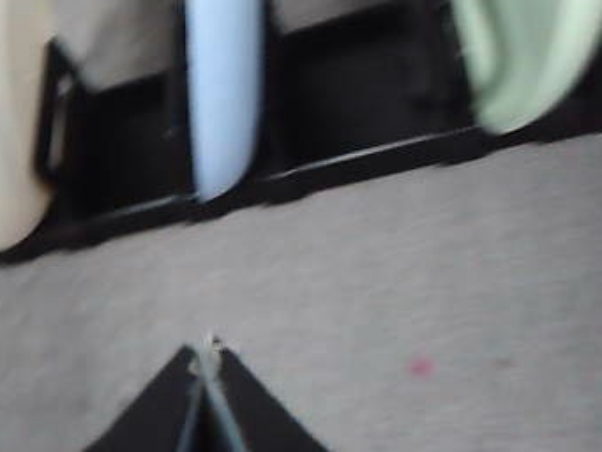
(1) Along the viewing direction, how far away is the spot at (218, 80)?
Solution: 13.0 inches.
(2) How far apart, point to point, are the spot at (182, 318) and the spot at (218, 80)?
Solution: 6.3 inches.
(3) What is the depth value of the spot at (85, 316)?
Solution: 18.2 inches.
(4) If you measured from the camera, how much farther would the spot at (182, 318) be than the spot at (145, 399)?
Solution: 13.2 inches.
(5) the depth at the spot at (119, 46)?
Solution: 22.5 inches.
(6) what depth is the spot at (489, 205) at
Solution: 16.4 inches.
